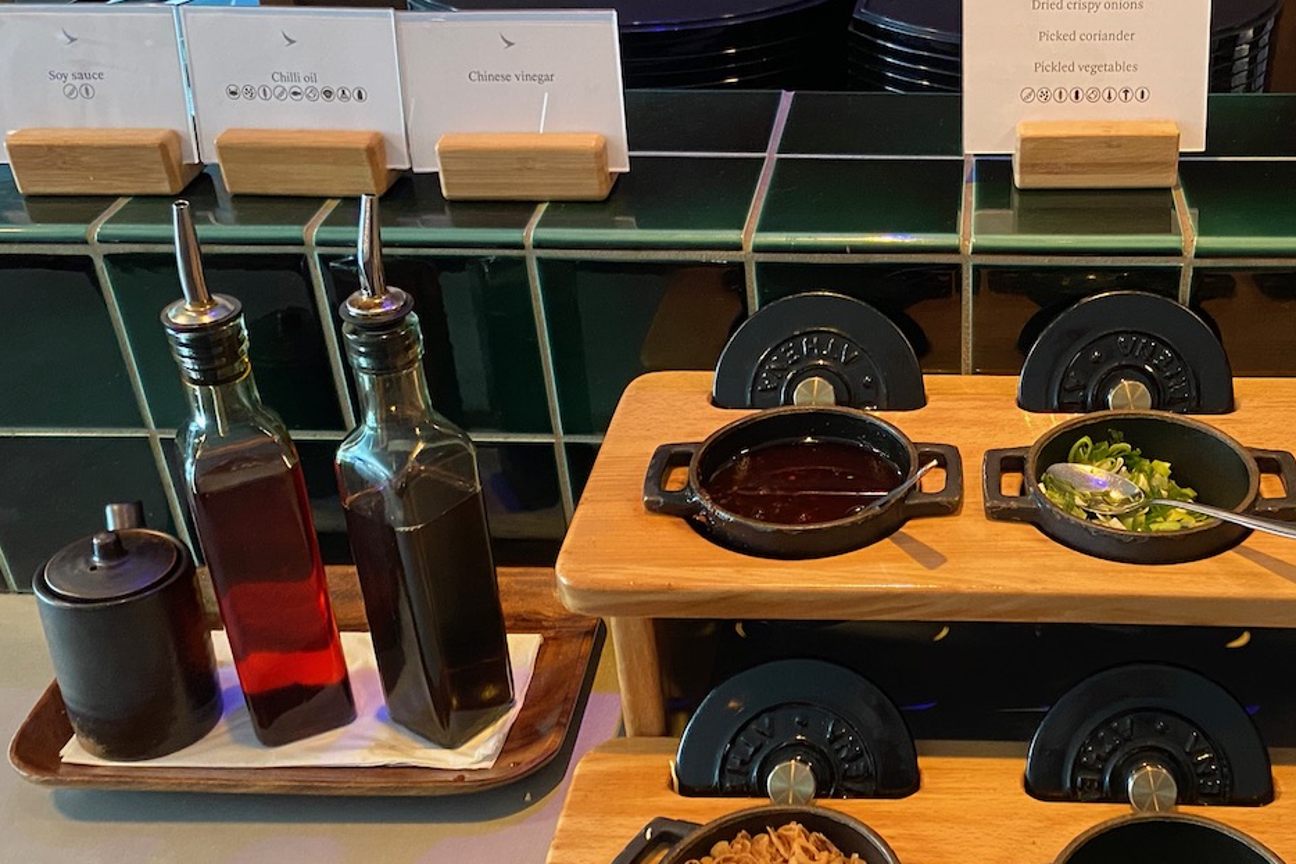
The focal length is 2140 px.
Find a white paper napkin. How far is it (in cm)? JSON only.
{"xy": [335, 742], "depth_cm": 99.5}
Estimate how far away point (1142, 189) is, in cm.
104.7
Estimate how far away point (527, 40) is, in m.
1.001
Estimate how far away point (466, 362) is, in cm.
103.9
